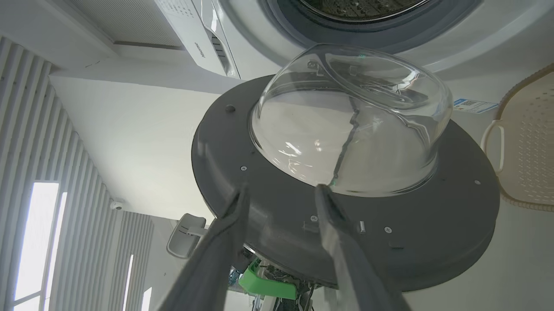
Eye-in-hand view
Q: I want to know how far the surface at (205, 29) is from the camera. Tell me briefly.
A: Roughly 39.9 cm.
Q: How much distance separates the camera from the surface at (252, 30)? Answer in a sentence.
A: Its depth is about 37.9 cm.
Q: What is the distance between the camera and the surface at (401, 32)? Answer in a sentence.
A: It's 36.8 cm away.
